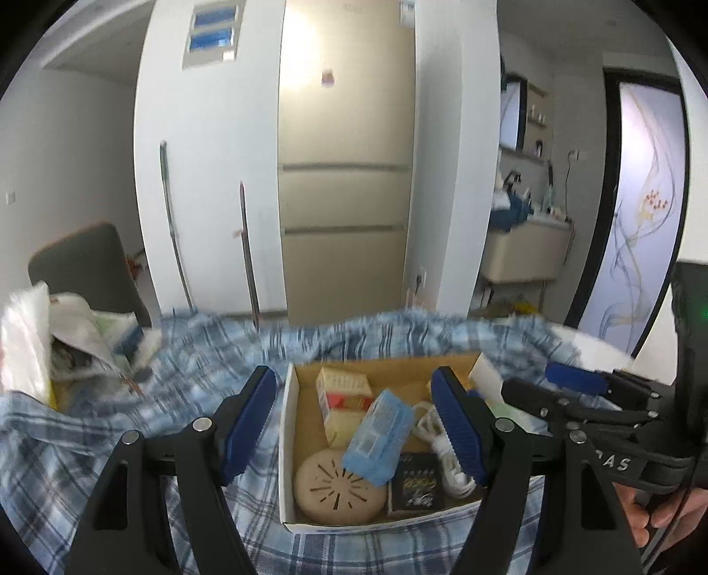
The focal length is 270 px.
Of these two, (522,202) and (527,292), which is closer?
(522,202)

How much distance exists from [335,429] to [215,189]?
1499mm

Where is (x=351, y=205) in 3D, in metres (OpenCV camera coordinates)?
(-0.011, -0.364, 1.016)

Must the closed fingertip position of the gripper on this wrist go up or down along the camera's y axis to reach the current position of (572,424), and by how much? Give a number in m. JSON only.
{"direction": "down", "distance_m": 0.032}

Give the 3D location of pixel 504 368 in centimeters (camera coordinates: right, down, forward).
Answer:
(21.8, 10.1, 34.4)

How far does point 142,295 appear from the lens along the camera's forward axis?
1958 millimetres

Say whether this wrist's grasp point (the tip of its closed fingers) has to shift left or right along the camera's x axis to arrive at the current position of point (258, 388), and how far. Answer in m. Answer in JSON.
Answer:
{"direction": "left", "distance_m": 0.036}

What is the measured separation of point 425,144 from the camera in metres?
1.342

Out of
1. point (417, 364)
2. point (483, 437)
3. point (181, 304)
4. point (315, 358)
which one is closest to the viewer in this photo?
point (483, 437)

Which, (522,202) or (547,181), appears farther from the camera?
(547,181)

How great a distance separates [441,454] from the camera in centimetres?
22.2

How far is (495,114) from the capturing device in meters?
0.975

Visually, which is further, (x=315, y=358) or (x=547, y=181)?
(x=547, y=181)

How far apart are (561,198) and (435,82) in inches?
51.48

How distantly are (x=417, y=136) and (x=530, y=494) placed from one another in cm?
171.5

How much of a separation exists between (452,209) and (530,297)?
148.3 cm

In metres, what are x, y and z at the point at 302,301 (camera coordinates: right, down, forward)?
(-0.229, 0.012, 1.178)

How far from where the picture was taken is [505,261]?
4.528 feet

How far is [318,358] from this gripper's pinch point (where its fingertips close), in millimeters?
235

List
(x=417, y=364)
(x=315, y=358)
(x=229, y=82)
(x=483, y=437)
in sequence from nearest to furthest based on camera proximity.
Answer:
1. (x=483, y=437)
2. (x=417, y=364)
3. (x=315, y=358)
4. (x=229, y=82)

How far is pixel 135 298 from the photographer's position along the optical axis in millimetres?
709

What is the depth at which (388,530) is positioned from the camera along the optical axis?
6.50 inches

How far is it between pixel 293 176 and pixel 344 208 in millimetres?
233

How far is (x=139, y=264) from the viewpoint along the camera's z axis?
2.374 metres

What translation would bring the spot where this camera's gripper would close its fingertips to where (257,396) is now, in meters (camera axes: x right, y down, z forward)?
(-0.036, 0.002, -0.038)

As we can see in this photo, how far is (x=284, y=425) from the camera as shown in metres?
0.224

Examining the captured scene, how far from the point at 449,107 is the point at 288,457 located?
1.462 meters
